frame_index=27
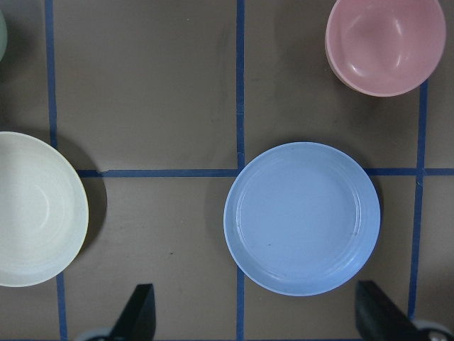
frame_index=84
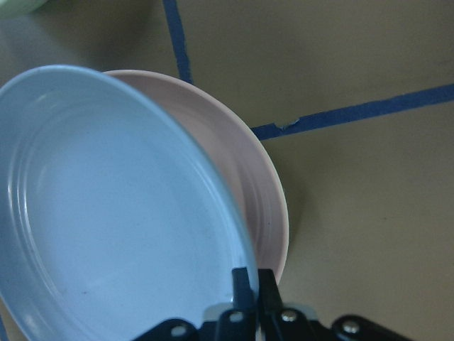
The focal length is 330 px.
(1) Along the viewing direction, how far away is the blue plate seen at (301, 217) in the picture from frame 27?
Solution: About 44.0 cm.
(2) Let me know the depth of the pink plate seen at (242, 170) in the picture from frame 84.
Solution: Close to 21.8 cm.
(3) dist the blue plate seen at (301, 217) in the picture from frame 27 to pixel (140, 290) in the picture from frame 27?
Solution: About 32.8 cm apart.
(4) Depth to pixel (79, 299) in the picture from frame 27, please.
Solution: It's about 44.9 cm away.
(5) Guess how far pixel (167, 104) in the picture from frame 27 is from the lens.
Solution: That's 42.9 cm.
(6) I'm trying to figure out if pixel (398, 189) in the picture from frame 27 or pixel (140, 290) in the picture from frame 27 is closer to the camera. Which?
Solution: Pixel (140, 290) in the picture from frame 27, I think.
